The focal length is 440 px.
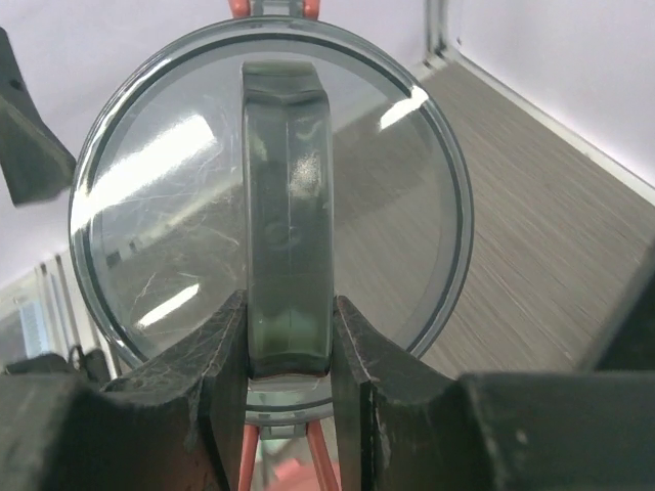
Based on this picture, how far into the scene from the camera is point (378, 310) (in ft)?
0.54

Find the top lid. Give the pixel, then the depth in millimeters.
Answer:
[166,205], 151 millimeters

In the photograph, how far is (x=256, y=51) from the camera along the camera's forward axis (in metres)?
0.14

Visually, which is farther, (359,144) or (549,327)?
(549,327)

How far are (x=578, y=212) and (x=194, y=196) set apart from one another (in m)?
0.58

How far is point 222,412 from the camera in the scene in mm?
78

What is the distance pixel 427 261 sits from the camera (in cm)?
16.4

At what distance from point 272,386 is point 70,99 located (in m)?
0.57

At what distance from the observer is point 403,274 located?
164mm

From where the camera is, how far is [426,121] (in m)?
0.15

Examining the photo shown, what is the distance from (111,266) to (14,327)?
0.70 m

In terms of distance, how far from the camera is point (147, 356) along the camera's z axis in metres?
0.15

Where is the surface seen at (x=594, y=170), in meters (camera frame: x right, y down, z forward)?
(0.360, -0.102, 0.621)

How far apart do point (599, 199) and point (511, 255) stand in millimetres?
139

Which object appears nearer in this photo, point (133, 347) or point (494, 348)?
point (133, 347)

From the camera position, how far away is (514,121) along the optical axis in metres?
0.69

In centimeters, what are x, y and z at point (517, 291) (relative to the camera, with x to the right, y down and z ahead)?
(23.2, 5.6, 55.7)

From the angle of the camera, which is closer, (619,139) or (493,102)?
(619,139)
